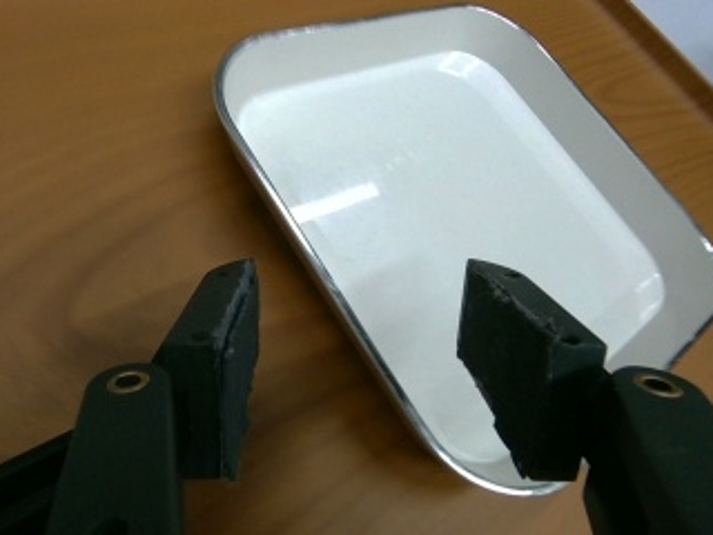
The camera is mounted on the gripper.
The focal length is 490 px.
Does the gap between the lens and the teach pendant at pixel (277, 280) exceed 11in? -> can't see any teach pendant
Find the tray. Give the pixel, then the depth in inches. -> (451, 221), 7in
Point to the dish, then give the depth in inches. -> (448, 177), 7in
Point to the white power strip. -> white power strip not visible
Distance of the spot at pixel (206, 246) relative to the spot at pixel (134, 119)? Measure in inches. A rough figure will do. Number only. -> 2
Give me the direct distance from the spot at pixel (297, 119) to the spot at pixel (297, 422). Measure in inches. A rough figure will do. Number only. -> 4
